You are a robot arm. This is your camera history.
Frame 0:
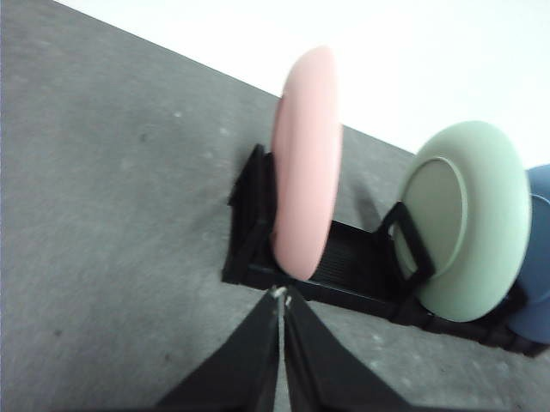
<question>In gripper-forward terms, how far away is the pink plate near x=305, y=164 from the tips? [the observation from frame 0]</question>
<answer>About 151 mm</answer>
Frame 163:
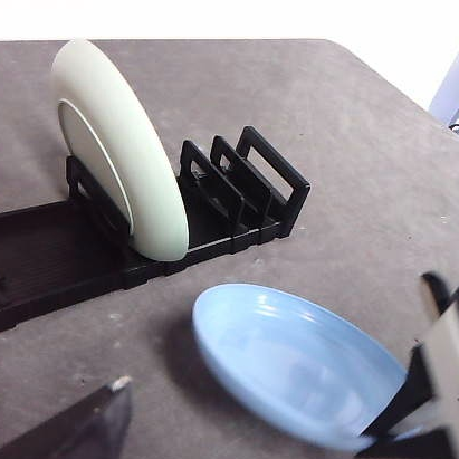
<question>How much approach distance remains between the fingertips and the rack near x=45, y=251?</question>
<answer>About 346 mm</answer>
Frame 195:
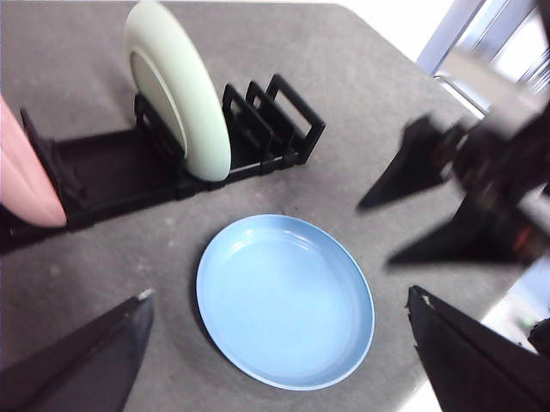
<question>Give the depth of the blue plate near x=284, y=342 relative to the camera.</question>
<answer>About 401 mm</answer>
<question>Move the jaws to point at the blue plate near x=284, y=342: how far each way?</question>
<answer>Right: 2 mm, then down: 201 mm</answer>
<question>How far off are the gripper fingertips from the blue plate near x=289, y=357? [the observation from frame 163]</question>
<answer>About 333 mm</answer>
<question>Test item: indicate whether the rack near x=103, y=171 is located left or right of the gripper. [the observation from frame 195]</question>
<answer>Left</answer>
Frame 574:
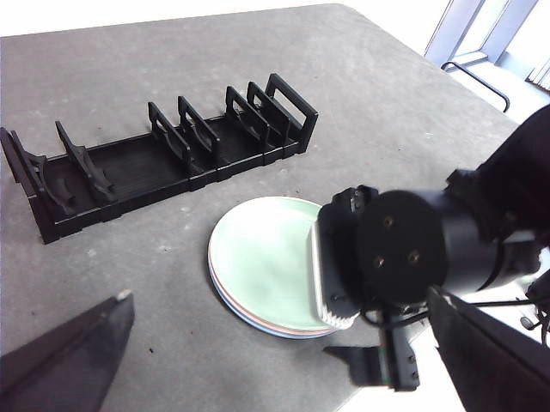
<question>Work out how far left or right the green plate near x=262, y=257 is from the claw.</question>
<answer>Left: 25 mm</answer>
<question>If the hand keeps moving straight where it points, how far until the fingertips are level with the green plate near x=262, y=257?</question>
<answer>About 335 mm</answer>
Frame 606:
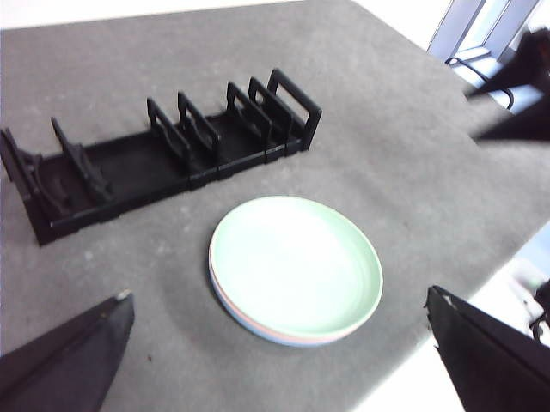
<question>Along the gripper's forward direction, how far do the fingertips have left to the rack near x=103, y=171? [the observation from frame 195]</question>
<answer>About 337 mm</answer>
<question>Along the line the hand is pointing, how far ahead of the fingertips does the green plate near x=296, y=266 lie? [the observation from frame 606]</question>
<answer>About 324 mm</answer>
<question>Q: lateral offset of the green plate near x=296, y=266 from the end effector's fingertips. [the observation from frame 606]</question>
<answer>Right: 17 mm</answer>
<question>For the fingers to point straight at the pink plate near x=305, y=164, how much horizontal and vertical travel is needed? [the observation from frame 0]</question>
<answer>Right: 15 mm, then up: 6 mm</answer>
